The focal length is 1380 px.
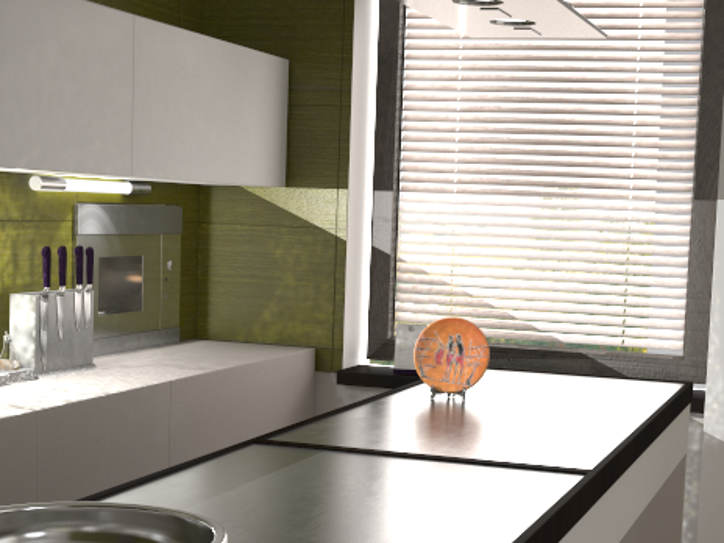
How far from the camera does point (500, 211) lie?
4773 mm

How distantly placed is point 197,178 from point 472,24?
4.41ft

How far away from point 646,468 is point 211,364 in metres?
1.63

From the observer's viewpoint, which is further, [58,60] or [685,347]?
[685,347]

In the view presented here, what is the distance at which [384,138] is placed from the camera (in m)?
4.86

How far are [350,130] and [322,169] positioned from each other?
6.5 inches

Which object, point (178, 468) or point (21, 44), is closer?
point (178, 468)

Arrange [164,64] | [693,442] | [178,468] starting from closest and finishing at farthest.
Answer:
[178,468], [164,64], [693,442]

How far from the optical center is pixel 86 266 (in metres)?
3.96

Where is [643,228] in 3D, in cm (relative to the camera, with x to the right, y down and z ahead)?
(94, -14, 460)

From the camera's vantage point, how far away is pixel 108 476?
3.50 metres

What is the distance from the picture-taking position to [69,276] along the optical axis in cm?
416

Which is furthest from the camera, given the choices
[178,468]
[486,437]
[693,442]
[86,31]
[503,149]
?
[503,149]

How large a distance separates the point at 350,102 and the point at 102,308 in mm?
1104

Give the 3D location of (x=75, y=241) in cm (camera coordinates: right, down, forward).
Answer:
(-85, -9, 417)

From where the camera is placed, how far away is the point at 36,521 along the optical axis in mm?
1534

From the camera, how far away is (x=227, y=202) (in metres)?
4.90

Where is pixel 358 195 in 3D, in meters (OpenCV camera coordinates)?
(-0.01, -0.26, 4.84)

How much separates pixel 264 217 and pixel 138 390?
135 cm

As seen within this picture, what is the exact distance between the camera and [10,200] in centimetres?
387

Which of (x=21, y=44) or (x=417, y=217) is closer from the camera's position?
(x=21, y=44)

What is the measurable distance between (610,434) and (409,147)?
2226 millimetres

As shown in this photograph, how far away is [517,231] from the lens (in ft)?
15.6
